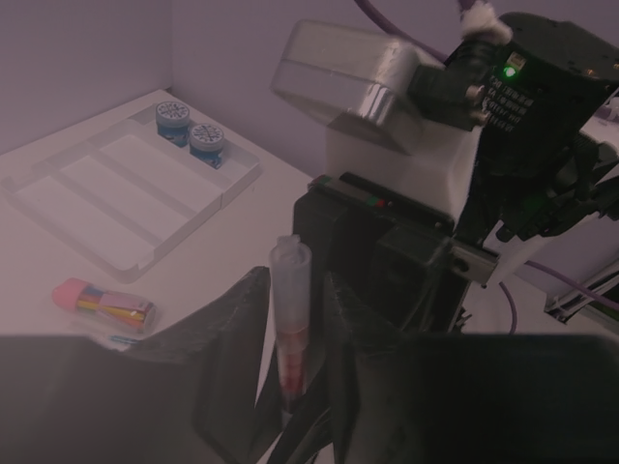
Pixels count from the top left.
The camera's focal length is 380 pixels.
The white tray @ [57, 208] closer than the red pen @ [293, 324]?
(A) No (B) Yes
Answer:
A
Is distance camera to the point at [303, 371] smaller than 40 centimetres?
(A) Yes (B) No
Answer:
A
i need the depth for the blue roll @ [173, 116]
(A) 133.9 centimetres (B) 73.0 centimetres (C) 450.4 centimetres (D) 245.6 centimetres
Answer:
B
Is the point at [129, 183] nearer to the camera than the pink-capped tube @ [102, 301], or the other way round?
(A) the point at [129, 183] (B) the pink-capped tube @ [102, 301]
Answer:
B
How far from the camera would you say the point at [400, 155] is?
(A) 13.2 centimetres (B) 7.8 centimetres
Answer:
A
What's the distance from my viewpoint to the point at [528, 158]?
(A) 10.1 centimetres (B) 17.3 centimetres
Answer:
B
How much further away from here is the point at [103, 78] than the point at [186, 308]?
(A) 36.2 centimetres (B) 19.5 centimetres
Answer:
B
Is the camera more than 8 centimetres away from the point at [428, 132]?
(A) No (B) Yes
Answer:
B
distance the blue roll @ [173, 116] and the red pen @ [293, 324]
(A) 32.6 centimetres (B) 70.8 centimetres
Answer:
B
